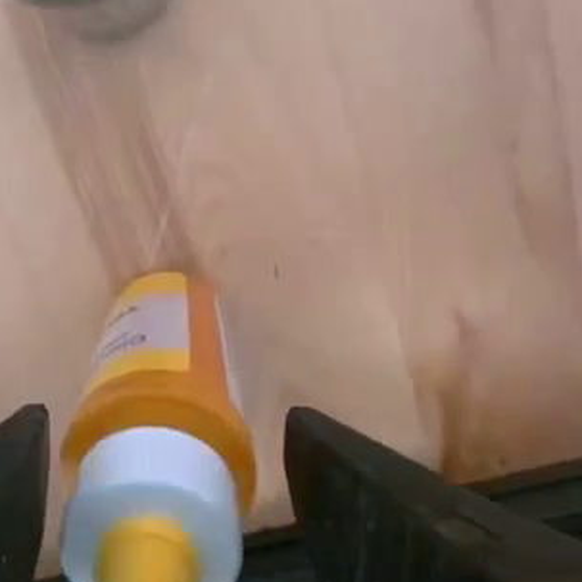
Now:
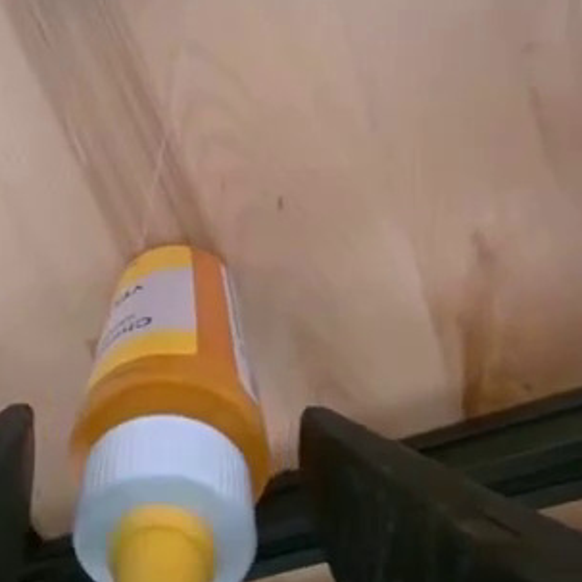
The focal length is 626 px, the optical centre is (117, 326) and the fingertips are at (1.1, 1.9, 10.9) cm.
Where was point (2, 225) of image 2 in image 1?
[4, 267]
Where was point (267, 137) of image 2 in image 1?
[267, 207]
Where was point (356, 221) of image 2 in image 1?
[345, 291]
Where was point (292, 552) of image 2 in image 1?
out of view
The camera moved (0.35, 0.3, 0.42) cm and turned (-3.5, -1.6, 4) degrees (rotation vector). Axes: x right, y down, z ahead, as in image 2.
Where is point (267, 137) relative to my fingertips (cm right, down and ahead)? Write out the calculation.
Same point in image 1: (267, 207)
Lens distortion: small
Without the rotation = (267, 207) rotated by (3.5, 1.6, -4) degrees = (278, 155)
Disparity in y = 155 - 137 = 18 px
Pixels from centre = 155 - 326 = -171 px
Depth = (focal length × move down - pixels from centre × move ahead) / disparity = (626 × 0.3 - (-171) × 0.42) / 18 = (187.8 - (-71.82)) / 18 = 259.62 / 18 = 14.4 cm
Right of the camera = (x - centre x) × depth / focal length = (267 - 117) × 14.4 / 626 = 3.5 cm
Down from the camera = (y - centre y) × depth / focal length = (137 - 326) × 14.4 / 626 = -4.3 cm
Offset = (right, down, depth) - fingertips = (3.5, -4.3, 14.4) - (1.1, 1.9, 10.9) = (2.4, -6.2, 3.5) cm
Between the fingers? no
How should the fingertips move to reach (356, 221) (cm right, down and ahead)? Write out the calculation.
Same point in image 1: (345, 291)
Lens distortion: small
Without the rotation = (345, 291) rotated by (3.5, 1.6, -4) degrees = (362, 235)
Disparity in y = 235 - 221 = 14 px
Pixels from centre = 235 - 326 = -91 px
Depth = (focal length × move down - pixels from centre × move ahead) / disparity = (626 × 0.3 - (-91) × 0.42) / 14 = (187.8 - (-38.22)) / 14 = 226.02 / 14 = 16.1 cm
Right of the camera = (x - centre x) × depth / focal length = (356 - 117) × 16.1 / 626 = 6.1 cm
Down from the camera = (y - centre y) × depth / focal length = (221 - 326) × 16.1 / 626 = -2.7 cm
Offset = (right, down, depth) - fingertips = (6.1, -2.7, 16.1) - (1.1, 1.9, 10.9) = (5.0, -4.6, 5.2) cm
Between the fingers? no
